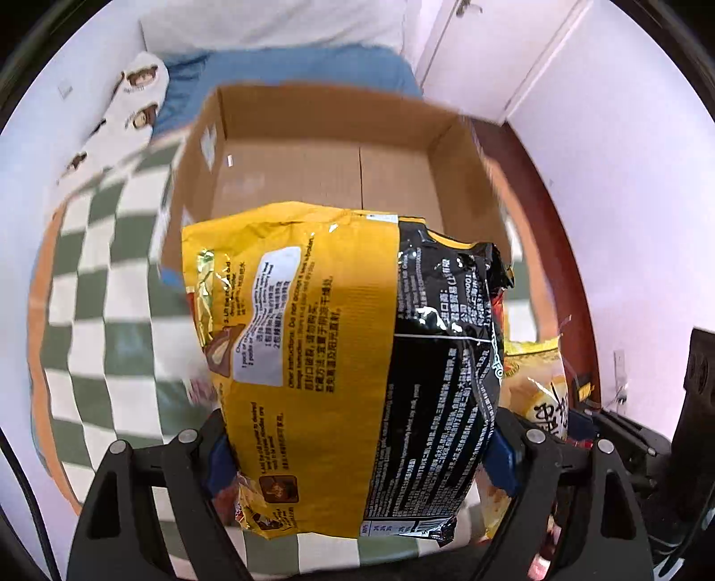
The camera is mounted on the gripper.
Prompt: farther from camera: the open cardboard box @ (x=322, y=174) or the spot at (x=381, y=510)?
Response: The open cardboard box @ (x=322, y=174) is deeper.

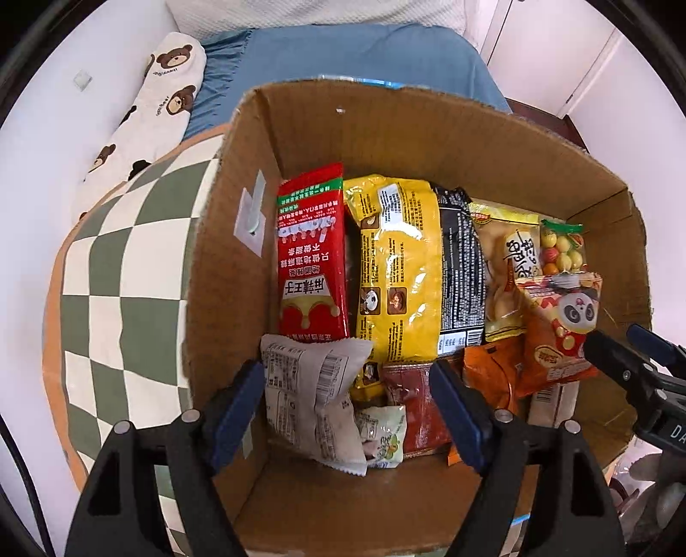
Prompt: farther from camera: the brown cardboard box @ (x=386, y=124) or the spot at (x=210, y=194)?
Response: The brown cardboard box @ (x=386, y=124) is deeper.

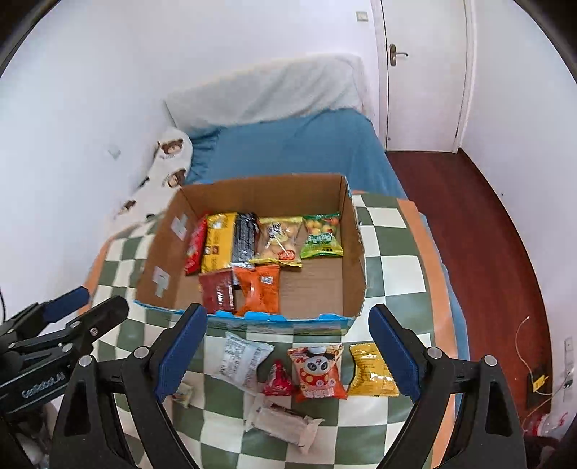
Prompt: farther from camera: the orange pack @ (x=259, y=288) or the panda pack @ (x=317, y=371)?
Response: The orange pack is deeper.

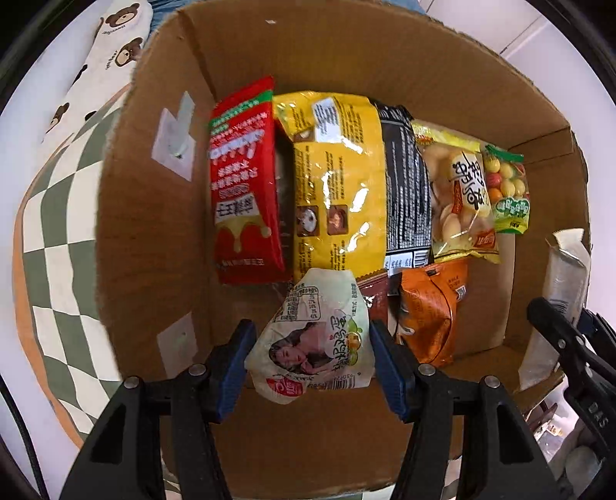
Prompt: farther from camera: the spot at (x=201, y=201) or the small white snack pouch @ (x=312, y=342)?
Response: The spot at (x=201, y=201) is deeper.

